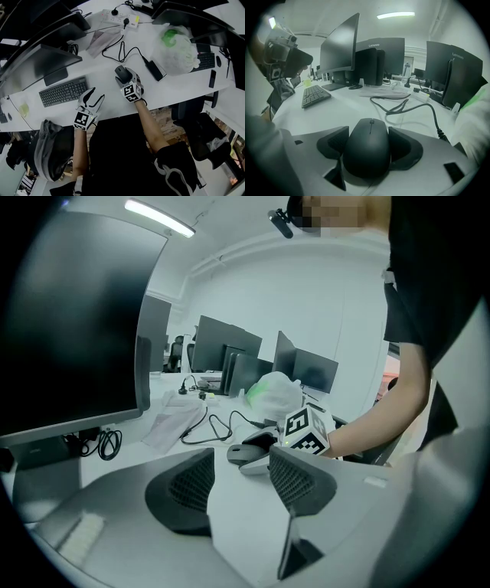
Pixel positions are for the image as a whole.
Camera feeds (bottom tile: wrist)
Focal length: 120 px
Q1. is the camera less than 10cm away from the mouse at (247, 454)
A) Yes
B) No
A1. B

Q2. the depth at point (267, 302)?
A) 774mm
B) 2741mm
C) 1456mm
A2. C

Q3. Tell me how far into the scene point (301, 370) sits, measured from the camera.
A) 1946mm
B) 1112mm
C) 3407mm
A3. B

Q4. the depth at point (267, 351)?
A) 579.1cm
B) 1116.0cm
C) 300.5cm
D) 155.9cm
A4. D

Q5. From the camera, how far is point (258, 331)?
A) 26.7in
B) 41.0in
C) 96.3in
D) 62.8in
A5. D

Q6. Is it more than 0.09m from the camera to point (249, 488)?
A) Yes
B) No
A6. A

